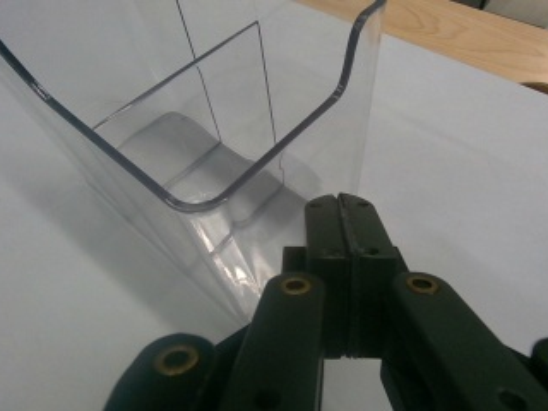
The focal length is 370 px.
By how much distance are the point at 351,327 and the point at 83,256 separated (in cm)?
13.2

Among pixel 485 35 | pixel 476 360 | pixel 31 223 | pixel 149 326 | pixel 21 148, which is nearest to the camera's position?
pixel 476 360

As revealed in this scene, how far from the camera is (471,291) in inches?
5.46

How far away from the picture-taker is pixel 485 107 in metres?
0.19

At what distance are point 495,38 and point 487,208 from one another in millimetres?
164

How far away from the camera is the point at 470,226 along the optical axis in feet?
0.51

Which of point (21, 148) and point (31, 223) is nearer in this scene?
point (31, 223)

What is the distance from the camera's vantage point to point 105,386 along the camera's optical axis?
0.13m

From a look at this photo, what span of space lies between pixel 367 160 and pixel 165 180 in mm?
99

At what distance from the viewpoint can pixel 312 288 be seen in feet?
0.23

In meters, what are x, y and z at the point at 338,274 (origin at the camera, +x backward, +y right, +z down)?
(-0.077, 0.014, 0.014)

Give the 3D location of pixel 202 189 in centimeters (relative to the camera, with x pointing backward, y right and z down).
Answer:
(-17.9, -3.3, -0.8)

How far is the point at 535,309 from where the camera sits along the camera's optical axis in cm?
13.2

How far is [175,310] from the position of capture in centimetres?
14.6

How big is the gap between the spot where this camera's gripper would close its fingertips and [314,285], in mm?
44

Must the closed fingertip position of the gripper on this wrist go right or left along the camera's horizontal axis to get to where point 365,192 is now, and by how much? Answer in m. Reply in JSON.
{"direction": "right", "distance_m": 0.025}

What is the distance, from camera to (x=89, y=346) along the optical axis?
0.14 metres

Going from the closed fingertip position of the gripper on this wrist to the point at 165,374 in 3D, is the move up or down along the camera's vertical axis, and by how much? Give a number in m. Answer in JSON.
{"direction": "down", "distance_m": 0.017}

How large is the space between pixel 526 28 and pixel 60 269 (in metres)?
0.33

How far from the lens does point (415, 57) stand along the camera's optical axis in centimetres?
21.9

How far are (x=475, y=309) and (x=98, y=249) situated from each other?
0.16 m

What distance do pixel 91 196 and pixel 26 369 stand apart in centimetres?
7.7

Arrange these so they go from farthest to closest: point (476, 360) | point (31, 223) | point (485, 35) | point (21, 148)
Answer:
point (485, 35)
point (21, 148)
point (31, 223)
point (476, 360)

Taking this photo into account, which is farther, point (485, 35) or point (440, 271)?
point (485, 35)

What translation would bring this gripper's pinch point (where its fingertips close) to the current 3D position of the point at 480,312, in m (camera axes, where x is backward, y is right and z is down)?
(-0.023, 0.060, 0.034)

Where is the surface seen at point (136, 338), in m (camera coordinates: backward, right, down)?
(-0.142, -0.051, 0.049)

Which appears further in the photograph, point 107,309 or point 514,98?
point 514,98
